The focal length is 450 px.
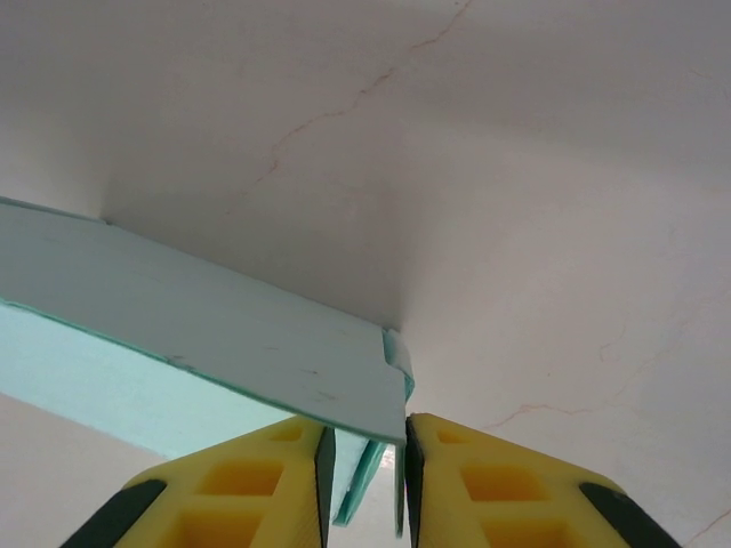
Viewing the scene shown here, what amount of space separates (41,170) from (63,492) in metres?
0.172

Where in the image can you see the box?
[227, 332]

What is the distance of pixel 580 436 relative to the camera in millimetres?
211

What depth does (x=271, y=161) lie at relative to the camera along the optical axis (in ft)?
0.674

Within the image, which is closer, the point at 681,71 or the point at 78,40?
the point at 681,71

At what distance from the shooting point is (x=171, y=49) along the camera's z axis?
7.96 inches

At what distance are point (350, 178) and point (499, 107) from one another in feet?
0.235

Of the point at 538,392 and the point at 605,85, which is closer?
the point at 605,85

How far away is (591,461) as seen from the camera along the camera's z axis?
212mm

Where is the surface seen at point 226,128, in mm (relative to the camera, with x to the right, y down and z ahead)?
(-63, -67, 205)

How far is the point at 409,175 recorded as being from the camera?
20.1cm

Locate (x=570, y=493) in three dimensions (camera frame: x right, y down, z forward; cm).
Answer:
(2.8, 3.0, 6.1)

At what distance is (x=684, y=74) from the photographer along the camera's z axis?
0.606 feet

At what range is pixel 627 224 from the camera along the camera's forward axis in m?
0.195

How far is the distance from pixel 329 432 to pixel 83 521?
24.0cm

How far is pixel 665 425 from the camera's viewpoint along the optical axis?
20.7 cm

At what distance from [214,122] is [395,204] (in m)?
0.092
